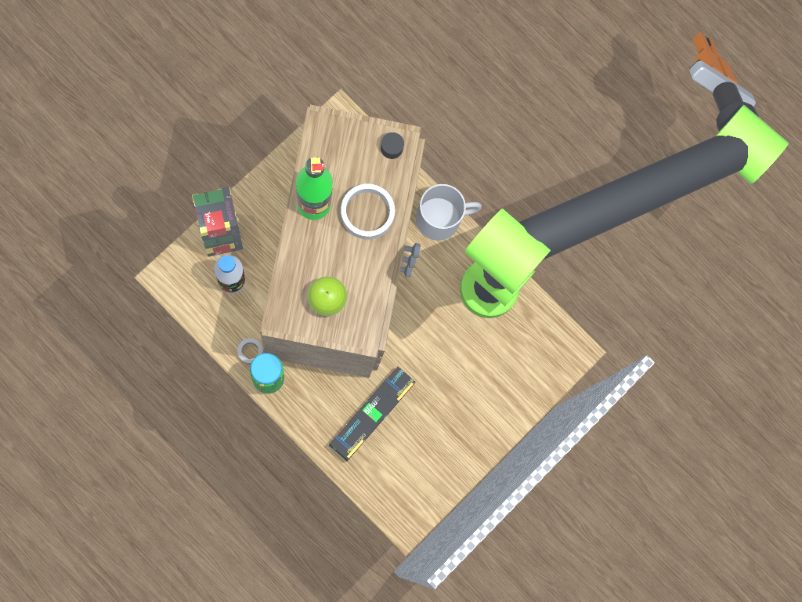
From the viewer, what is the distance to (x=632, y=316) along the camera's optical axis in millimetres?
3375

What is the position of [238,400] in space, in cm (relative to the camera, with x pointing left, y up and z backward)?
(40.2, -24.7, -326.4)

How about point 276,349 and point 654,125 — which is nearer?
point 276,349

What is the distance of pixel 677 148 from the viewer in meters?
3.467

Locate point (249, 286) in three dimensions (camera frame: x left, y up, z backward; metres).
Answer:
(0.293, 0.028, -2.545)

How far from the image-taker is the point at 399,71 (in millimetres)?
3451

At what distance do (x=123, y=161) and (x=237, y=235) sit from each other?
1.029 meters

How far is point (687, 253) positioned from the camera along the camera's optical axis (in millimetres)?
3416

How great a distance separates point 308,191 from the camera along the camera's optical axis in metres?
2.143

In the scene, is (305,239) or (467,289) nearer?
(305,239)

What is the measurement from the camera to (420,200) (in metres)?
2.500

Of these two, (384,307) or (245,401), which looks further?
(245,401)

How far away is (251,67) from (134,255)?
57.7cm

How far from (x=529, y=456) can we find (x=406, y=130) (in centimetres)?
76.5

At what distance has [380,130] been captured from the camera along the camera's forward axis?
7.657 ft

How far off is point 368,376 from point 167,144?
1.148 meters

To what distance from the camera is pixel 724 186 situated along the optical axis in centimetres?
345.6

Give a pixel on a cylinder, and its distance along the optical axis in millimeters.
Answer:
(391, 145), 2300 millimeters
